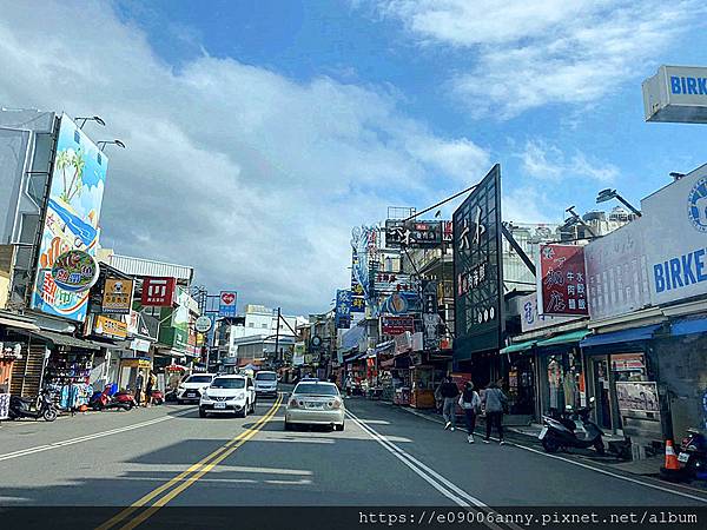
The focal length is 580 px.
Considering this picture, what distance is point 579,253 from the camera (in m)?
18.5

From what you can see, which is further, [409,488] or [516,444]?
[516,444]

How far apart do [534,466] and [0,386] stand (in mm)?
18163

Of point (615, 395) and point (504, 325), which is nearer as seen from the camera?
point (615, 395)

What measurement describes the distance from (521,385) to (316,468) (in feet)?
53.7

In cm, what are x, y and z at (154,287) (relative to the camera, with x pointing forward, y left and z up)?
(3638, 1240, -143)

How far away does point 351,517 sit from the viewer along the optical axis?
671 centimetres

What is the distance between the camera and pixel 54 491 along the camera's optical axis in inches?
307

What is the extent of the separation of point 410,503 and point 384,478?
2.01m

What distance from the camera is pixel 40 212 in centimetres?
2317

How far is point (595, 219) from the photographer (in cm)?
2852

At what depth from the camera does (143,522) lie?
6.29m

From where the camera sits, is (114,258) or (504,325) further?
(114,258)

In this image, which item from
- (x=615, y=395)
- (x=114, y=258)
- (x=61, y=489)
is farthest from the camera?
(x=114, y=258)

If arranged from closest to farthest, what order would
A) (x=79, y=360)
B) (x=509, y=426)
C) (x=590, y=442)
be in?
(x=590, y=442), (x=509, y=426), (x=79, y=360)

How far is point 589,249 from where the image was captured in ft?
59.8

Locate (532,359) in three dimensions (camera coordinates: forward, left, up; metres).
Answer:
(23.56, -7.22, -3.84)

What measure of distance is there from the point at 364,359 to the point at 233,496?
52.0 meters

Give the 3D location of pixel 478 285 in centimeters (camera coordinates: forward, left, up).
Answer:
(2823, -608, -100)

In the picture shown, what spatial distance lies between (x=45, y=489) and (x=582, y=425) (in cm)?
1175

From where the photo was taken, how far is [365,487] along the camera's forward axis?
8.75 metres

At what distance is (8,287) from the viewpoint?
845 inches

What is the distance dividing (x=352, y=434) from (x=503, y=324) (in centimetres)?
994
